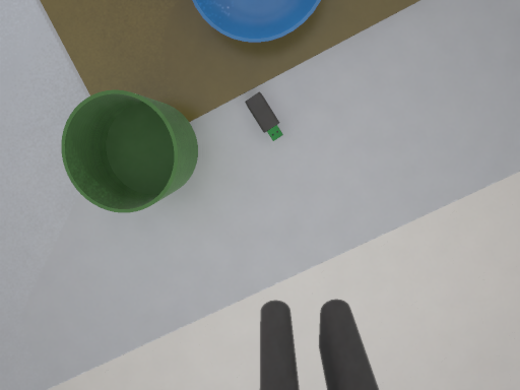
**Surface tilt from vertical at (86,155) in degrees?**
2 degrees.

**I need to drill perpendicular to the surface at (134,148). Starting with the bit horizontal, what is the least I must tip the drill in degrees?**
90 degrees.

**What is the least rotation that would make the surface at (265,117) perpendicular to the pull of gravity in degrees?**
0 degrees.

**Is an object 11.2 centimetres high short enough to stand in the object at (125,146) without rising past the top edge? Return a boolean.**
False

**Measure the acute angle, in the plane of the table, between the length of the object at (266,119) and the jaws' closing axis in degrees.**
58 degrees.

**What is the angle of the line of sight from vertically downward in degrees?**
12 degrees.

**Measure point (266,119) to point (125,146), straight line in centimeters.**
15.1 centimetres.

